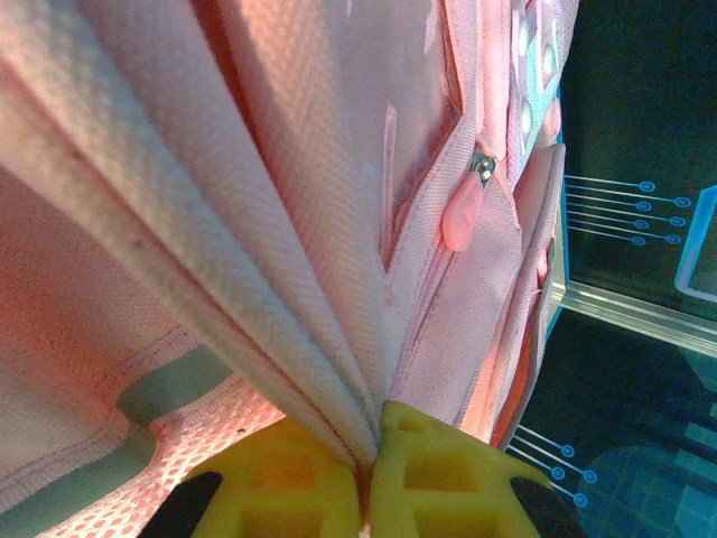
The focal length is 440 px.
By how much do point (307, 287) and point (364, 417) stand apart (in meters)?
0.024

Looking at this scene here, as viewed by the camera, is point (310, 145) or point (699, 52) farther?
point (699, 52)

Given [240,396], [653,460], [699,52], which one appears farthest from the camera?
[653,460]

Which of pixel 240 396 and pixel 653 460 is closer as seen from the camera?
pixel 240 396

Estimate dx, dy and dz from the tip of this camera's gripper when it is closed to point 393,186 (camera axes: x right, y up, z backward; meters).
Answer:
(0.009, 0.057, -0.029)

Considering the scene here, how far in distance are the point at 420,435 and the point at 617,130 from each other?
541mm

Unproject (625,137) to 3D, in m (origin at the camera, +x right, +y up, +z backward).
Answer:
(0.307, 0.151, -0.496)

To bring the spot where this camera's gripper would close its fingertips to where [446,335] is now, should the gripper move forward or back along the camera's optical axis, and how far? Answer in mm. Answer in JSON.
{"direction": "forward", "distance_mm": 61}

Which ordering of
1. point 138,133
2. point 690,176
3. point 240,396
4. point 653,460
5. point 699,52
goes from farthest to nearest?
point 653,460
point 690,176
point 699,52
point 240,396
point 138,133

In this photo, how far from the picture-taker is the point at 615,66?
43.7 cm

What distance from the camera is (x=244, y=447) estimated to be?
71mm

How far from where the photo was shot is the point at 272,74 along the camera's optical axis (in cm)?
6.1

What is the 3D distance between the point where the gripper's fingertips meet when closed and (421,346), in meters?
0.056

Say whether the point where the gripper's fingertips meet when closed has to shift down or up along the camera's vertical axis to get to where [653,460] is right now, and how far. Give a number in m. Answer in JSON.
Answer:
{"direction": "down", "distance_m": 0.244}

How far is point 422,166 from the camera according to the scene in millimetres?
133

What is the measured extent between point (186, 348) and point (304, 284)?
0.106 feet

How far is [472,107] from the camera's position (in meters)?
0.147

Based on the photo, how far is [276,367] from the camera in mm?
64

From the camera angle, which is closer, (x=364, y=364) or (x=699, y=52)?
(x=364, y=364)

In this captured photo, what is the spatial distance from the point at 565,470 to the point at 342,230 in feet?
2.413

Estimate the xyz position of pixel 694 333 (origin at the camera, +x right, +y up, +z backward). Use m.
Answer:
(0.531, -0.103, -0.682)

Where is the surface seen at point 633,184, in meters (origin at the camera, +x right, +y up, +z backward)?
(0.346, 0.105, -0.543)

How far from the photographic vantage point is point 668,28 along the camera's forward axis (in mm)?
386

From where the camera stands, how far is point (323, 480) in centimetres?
6.2

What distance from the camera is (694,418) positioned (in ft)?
2.085

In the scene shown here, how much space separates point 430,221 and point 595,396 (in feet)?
2.315

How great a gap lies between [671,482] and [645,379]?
0.492 feet
